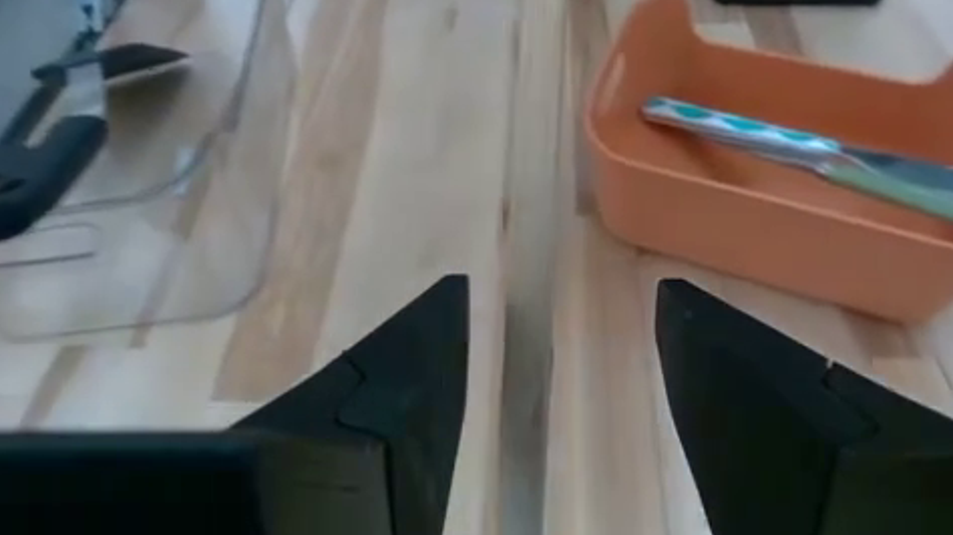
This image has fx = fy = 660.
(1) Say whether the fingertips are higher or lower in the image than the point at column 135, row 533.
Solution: higher
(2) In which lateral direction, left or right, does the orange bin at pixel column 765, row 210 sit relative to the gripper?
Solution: right
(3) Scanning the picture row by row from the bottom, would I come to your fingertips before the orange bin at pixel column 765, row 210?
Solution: yes
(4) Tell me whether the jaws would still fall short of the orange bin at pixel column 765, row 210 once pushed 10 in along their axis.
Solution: no
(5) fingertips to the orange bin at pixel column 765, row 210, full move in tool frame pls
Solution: right 4.0 in, down 2.0 in, forward 6.5 in
